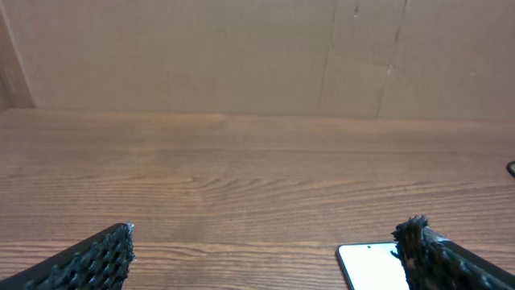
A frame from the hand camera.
Input: Work out how far the phone at (372, 268) is from the camera's viewpoint.
Output: 27.3 centimeters
Input: how far up or down should you move the gripper, in its own frame, to line up on the phone at (372, 268)?
Output: 16.4 centimeters down
Input: Can you confirm the phone at (372, 268) lies to the right of the end effector? Write 1 for yes and 0 for no.
Output: 1
